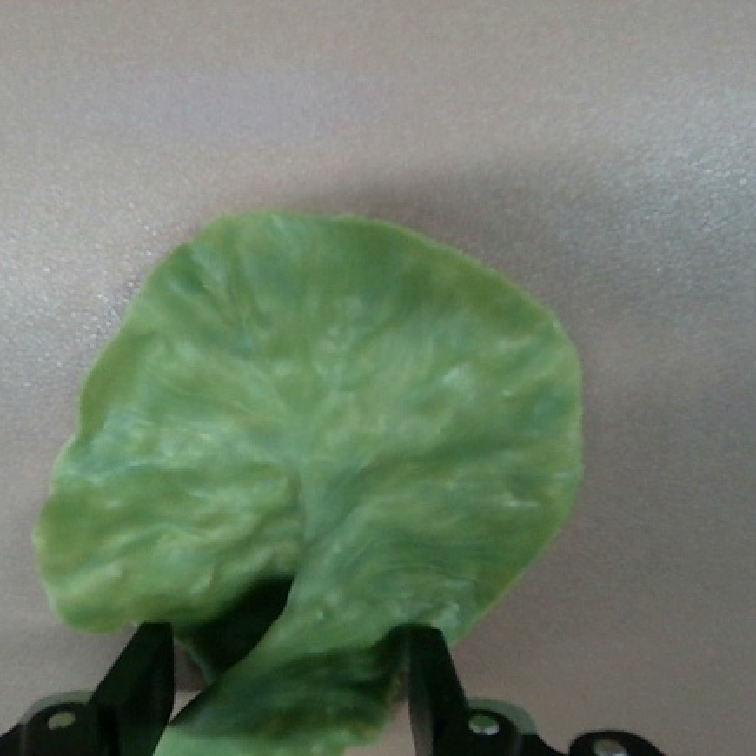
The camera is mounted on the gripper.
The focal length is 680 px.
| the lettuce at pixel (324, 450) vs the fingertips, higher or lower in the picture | higher |
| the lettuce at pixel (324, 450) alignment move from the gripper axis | 0.01 m to the right, 0.06 m up |
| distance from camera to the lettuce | 0.14 m |
